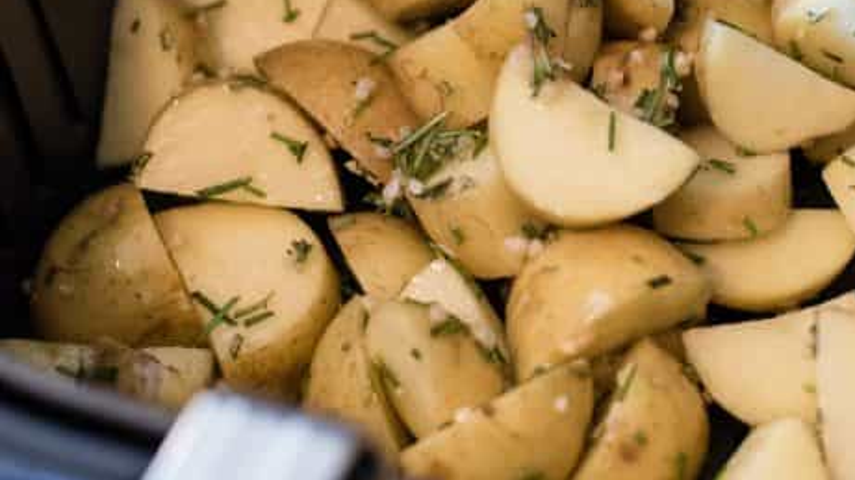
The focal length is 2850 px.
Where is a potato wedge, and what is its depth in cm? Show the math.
Position in the image: (577, 149)
Edges: (494, 102), (664, 197)
Size in pixels = sqrt((664 - 494)^2 + (197 - 102)^2) = 195 px
Physical size ≈ 4.2 cm
Depth = focal length * physical size / size in pixels = 2850 * 4.2 / 195 = 61.4 cm
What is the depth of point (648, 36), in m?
0.672
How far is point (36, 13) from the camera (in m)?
0.654
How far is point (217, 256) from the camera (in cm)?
63.7
